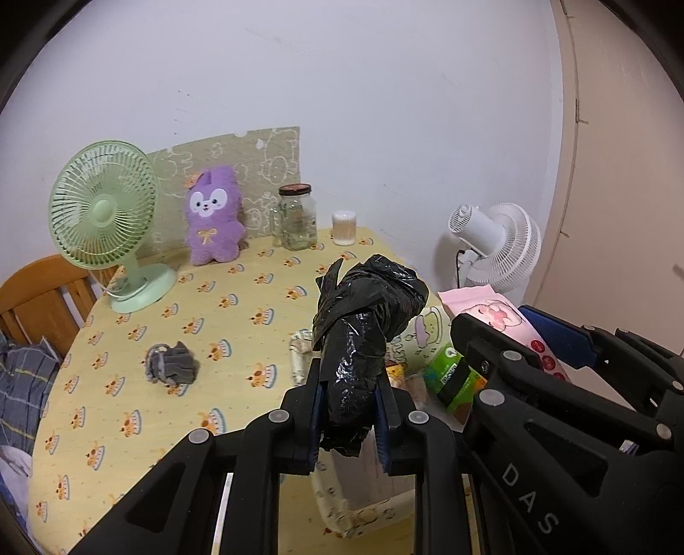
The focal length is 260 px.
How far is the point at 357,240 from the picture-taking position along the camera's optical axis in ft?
2.034

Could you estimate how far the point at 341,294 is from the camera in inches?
4.37

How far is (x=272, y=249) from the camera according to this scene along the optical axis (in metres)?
0.582

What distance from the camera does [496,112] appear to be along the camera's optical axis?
1.969 ft

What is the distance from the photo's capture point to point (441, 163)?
2.205ft

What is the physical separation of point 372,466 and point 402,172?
0.692 meters

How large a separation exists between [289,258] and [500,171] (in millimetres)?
782

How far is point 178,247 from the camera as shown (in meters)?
0.586

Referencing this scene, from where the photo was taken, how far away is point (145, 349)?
31.4cm

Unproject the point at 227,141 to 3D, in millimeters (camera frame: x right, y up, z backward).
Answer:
(-274, 365, -491)

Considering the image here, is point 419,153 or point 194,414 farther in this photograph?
point 419,153

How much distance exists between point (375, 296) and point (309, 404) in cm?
5.0

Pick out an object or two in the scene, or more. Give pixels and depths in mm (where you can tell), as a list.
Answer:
- glass jar (297,218)
- green desk fan (107,218)
- wooden chair (39,299)
- purple plush toy (214,218): 491 mm
- green carton (452,376): 237 mm
- black plastic bag roll (363,337): 94 mm

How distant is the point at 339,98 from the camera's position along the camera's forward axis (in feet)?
1.655

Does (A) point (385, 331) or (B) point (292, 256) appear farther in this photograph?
(B) point (292, 256)

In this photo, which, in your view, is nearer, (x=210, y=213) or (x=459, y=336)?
(x=459, y=336)

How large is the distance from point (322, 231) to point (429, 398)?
52.3 cm

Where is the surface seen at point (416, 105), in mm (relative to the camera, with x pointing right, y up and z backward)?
(194, 524, -553)
